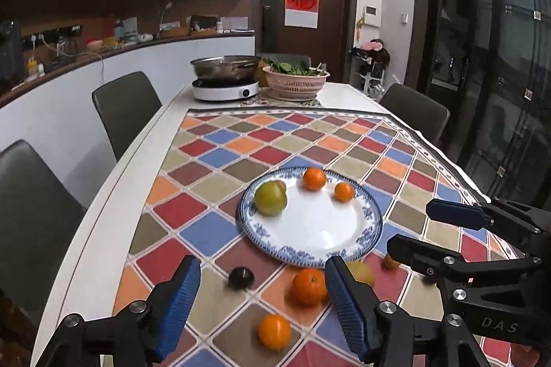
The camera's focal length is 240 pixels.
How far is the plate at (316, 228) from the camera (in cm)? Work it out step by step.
Real size ~ 21.6 cm
Edge pixels: (237, 208), (382, 227)
Size in the image = sqrt((382 - 237)**2 + (227 - 208)**2) = 146 px
Depth = focal length * real size / size in the image = 240 * 21.6 / 146 = 35.5 cm
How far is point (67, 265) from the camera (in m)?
0.263
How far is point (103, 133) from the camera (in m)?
1.087
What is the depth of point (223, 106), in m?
0.763
